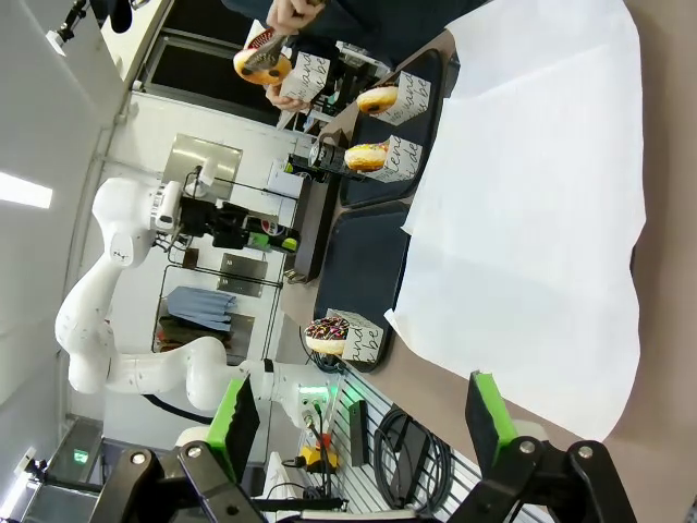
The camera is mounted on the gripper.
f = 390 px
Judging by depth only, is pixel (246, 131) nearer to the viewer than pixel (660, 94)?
Nope.

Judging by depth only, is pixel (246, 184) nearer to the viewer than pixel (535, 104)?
Nope.

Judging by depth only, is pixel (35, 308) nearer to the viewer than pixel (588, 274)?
Nope.

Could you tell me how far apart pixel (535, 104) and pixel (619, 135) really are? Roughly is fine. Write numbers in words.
Twelve centimetres.

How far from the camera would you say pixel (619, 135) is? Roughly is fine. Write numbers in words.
Twenty-five centimetres.

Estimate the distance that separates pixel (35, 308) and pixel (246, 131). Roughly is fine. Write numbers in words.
Two hundred fifty-nine centimetres.

